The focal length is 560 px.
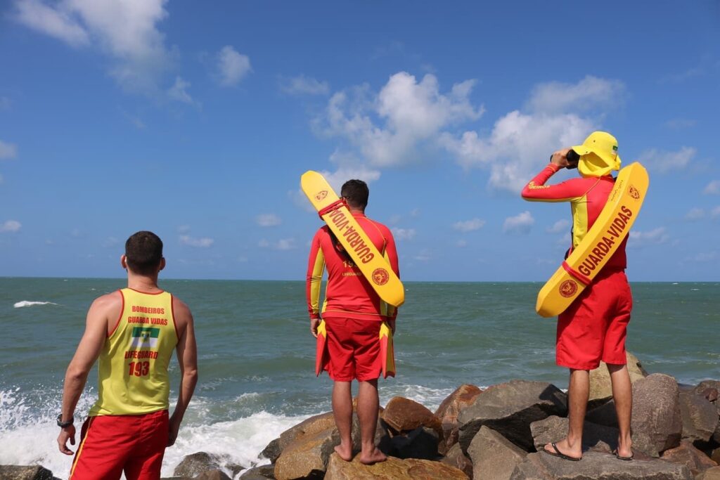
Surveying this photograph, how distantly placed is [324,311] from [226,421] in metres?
6.34

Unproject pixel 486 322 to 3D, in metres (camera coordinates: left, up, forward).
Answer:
(-6.36, -4.16, 27.84)

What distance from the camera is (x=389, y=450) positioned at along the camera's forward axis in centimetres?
609

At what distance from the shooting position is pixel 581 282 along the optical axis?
166 inches

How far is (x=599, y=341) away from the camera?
4207 millimetres

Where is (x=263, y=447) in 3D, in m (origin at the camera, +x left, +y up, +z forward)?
(1.51, -3.23, 8.66)

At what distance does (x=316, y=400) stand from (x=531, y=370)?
6.33 metres

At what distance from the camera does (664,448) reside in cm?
529

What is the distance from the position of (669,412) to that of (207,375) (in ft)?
36.9

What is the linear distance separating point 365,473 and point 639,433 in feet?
8.98

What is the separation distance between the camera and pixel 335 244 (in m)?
4.73

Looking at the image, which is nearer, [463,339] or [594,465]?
[594,465]

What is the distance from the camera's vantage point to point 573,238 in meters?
4.49

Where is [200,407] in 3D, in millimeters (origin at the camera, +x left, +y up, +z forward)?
(3142, -3287, 10906)

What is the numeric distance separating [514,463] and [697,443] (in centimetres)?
261

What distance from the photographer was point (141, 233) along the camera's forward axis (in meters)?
3.08

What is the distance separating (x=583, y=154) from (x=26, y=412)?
11006 mm

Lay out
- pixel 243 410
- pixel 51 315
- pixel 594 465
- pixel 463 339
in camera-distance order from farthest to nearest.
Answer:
pixel 51 315 → pixel 463 339 → pixel 243 410 → pixel 594 465

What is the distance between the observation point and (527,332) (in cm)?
2419

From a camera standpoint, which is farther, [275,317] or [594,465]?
[275,317]

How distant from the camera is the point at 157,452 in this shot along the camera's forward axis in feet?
10.1

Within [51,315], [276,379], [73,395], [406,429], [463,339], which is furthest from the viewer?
[51,315]

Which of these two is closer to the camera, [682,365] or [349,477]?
[349,477]
